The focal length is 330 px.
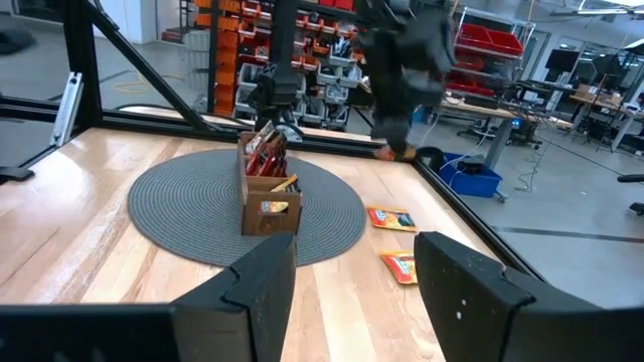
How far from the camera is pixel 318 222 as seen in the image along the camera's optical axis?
49.7 centimetres

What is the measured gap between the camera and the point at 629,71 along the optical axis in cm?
409.7

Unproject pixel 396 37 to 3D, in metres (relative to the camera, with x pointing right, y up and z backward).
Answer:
(0.103, 0.202, -0.459)

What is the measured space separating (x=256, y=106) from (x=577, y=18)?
512.7 centimetres

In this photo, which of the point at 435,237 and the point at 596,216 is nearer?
the point at 435,237

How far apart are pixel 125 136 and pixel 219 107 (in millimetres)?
1797

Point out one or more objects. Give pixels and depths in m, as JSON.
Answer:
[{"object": "tray", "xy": [268, 196], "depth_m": 0.428}]

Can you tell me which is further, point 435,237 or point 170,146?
point 170,146

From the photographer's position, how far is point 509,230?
85.89 inches

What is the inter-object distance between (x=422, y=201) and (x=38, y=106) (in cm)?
78.8

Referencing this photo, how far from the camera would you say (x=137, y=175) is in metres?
0.519

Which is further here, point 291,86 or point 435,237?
point 291,86

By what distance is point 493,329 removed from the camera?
64 mm

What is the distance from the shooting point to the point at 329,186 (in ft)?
2.006

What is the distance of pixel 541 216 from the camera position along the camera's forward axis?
8.147 feet

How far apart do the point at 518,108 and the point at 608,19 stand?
2.979 meters

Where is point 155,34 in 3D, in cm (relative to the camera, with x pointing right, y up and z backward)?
(-233.4, 201.0, -445.2)

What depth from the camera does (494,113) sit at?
7.523 feet
